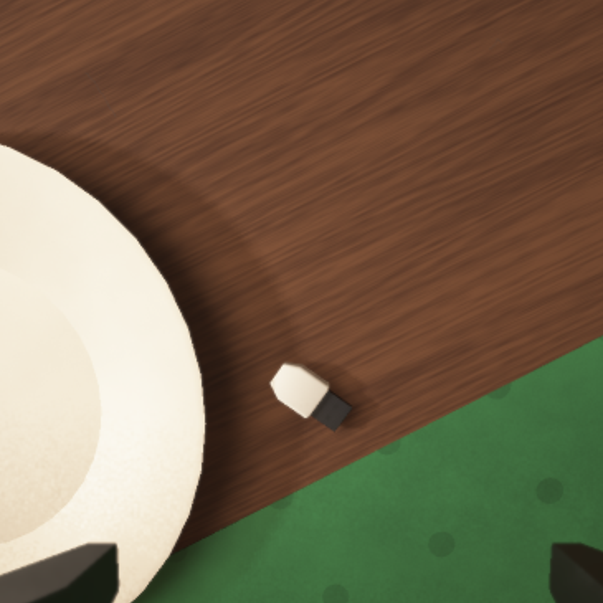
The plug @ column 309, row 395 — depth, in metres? 0.248 metres
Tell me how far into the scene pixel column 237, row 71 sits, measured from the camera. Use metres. 0.251 metres
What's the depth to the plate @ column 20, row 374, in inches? 10.2 inches
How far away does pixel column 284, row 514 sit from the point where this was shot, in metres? 0.260 metres
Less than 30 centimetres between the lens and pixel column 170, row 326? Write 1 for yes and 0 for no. 1
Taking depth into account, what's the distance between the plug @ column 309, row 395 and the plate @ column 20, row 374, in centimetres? 11.3 centimetres
